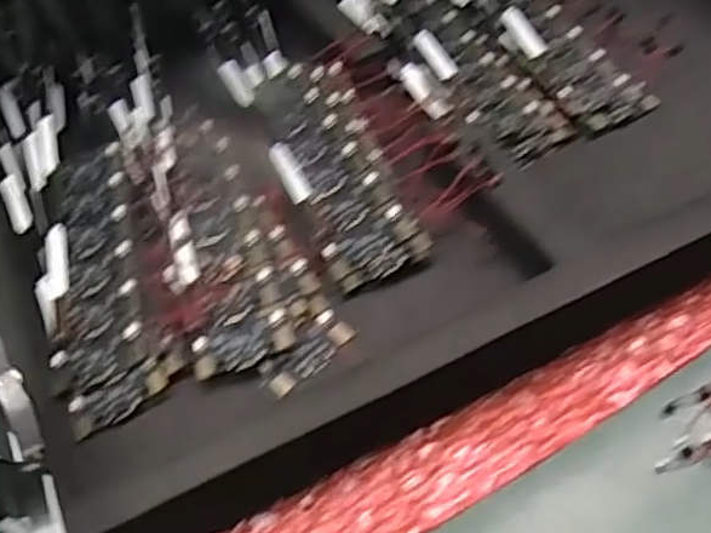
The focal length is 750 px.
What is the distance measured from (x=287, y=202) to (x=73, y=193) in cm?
10.2

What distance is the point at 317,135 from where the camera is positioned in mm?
351

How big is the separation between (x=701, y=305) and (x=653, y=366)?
0.123 feet

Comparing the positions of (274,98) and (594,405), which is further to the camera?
(274,98)

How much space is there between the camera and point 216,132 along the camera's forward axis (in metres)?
0.367

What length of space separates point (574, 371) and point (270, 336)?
11.8 cm

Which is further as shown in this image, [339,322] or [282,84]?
[282,84]

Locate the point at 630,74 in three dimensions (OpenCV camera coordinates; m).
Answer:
(0.137, -0.096, 0.378)

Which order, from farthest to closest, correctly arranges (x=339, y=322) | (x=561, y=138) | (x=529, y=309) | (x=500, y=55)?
(x=500, y=55)
(x=561, y=138)
(x=339, y=322)
(x=529, y=309)

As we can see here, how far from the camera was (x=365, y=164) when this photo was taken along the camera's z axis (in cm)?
33.6

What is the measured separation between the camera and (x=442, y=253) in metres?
0.310

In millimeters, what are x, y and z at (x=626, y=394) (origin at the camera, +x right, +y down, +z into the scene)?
(102, 48, 283)

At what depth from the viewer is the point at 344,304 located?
30.5 cm

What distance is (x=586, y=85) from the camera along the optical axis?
1.210 ft

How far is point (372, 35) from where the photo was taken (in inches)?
15.73

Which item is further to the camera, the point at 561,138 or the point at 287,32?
the point at 287,32

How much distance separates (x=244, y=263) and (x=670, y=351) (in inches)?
6.75

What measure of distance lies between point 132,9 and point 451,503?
33.8 cm

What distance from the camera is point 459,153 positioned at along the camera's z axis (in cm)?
32.4

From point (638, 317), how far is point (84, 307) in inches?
8.79

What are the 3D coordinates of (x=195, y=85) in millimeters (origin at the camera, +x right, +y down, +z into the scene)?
(-84, -95, 393)

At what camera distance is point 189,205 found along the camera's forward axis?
0.331 metres

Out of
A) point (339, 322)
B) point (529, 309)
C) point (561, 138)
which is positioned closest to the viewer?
point (529, 309)
